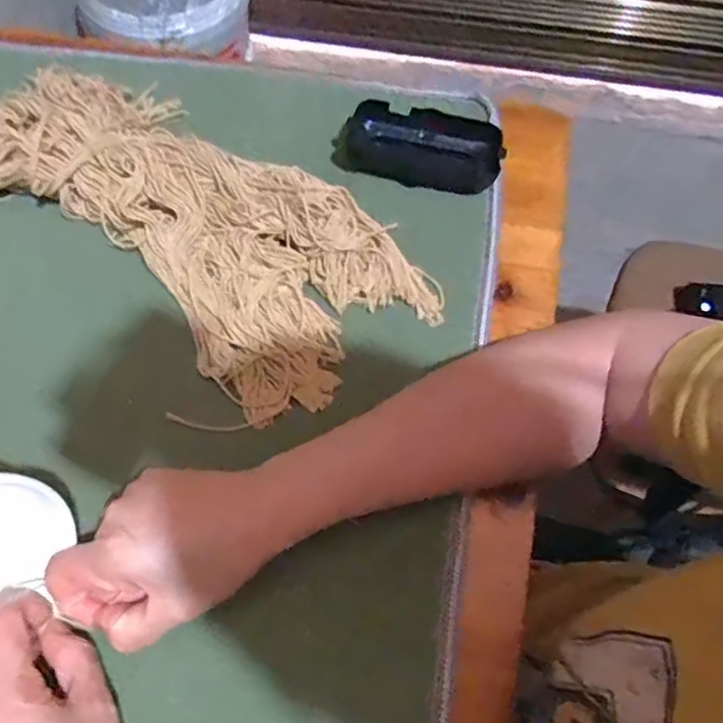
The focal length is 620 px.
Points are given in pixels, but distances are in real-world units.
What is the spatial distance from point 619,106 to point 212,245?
56.72 inches

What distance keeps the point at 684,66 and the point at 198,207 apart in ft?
4.98

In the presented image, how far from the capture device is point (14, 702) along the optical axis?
0.26 m

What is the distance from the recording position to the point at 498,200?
18.37 inches

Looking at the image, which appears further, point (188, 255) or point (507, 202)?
point (507, 202)

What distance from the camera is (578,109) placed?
5.040ft

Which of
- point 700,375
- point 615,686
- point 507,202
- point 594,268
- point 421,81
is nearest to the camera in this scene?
point 615,686

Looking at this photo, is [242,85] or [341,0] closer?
[242,85]

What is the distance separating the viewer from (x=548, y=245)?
465 millimetres

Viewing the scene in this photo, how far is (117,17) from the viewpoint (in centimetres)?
108.9

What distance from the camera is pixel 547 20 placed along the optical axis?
1511mm

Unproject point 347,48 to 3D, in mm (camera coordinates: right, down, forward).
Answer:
(-39, -786, 1615)

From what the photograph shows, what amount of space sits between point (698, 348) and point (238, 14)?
3.882ft

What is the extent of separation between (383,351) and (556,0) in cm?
138.4

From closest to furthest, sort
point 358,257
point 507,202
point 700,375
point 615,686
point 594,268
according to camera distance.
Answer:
point 615,686 → point 700,375 → point 358,257 → point 507,202 → point 594,268

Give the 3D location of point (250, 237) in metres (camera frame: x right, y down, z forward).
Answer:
(-0.076, -0.085, 0.424)

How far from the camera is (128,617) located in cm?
29.4

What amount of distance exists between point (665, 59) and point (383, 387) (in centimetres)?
150.0

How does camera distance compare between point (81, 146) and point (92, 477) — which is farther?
point (81, 146)

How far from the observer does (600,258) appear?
136.1 centimetres

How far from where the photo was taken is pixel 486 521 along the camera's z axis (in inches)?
14.26

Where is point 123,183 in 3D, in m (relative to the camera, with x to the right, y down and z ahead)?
(-0.169, -0.125, 0.434)

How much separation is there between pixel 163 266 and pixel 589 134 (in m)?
1.38
